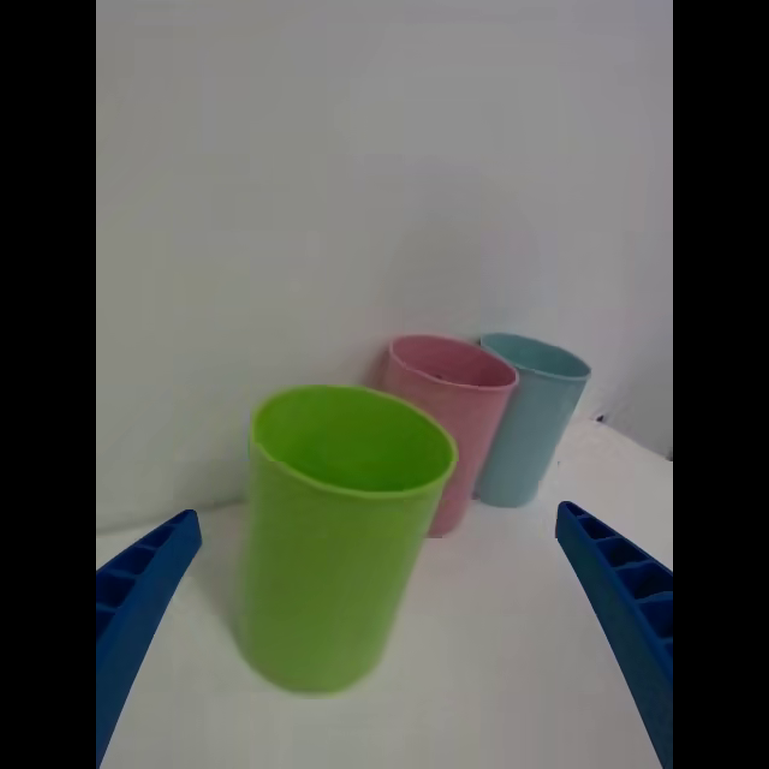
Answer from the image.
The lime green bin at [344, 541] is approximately 5.4 inches in width.
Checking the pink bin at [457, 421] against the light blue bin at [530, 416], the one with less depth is the pink bin.
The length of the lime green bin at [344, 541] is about 10.6 inches.
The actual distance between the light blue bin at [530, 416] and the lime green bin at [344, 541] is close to 15.5 inches.
